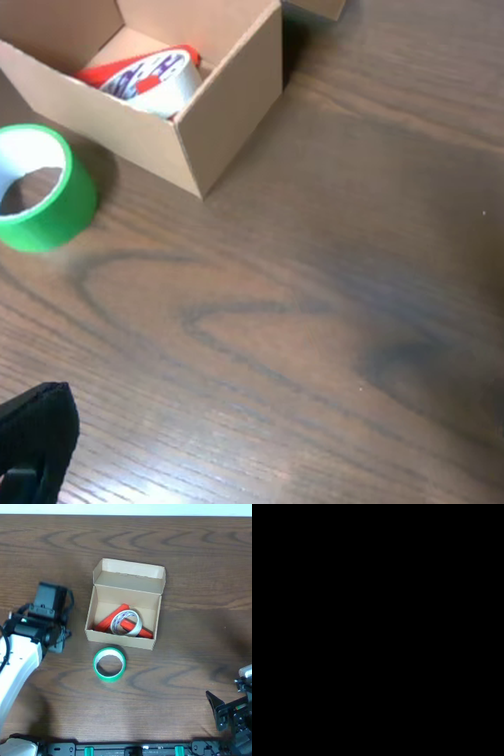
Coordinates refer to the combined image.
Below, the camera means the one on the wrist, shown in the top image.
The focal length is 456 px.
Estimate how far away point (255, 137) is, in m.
0.405
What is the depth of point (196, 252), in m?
0.361
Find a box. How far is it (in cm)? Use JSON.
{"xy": [224, 98], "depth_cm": 33.0}
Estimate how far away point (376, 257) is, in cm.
35.9
